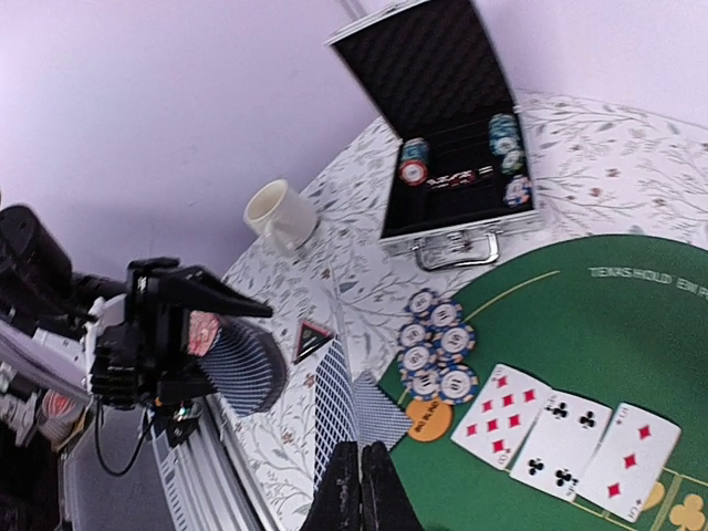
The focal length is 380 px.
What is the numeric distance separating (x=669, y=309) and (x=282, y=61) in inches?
28.73

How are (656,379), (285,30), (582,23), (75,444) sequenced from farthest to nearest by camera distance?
(75,444)
(285,30)
(582,23)
(656,379)

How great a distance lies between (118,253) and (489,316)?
659 millimetres

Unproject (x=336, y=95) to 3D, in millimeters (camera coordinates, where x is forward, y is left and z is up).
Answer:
(749, 40, 357)

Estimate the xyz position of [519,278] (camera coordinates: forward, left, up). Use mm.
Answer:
(375, -174, -16)

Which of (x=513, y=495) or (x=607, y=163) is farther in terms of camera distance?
(x=607, y=163)

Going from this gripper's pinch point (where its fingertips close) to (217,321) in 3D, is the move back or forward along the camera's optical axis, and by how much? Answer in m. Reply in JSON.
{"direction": "forward", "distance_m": 0.153}

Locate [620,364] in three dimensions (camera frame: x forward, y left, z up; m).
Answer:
(0.266, -0.231, -0.088)

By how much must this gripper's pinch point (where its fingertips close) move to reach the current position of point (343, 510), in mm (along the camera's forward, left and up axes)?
(-31, 4, 5)

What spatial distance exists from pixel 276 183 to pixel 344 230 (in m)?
0.15

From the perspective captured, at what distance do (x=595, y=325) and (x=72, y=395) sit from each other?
3.139 ft

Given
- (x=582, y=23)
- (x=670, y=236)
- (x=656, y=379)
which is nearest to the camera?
(x=656, y=379)

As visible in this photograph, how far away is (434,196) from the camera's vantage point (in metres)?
0.50

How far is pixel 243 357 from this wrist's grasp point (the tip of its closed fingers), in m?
0.15

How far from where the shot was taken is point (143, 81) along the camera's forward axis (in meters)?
0.54

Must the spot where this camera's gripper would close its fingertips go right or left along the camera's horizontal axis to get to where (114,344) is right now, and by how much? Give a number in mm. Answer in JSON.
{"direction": "left", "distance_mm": 124}

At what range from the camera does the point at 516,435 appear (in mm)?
283

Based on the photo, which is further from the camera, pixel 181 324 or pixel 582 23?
pixel 582 23

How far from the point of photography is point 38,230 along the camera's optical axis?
0.18m

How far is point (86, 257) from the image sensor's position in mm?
600

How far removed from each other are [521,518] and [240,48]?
792 mm

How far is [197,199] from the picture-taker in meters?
0.69

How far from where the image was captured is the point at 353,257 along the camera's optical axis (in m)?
0.54

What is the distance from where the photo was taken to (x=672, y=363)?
0.778 ft

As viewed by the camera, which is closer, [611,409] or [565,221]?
[611,409]

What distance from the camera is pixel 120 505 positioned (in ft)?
1.58

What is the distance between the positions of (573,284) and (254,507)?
1.419 feet
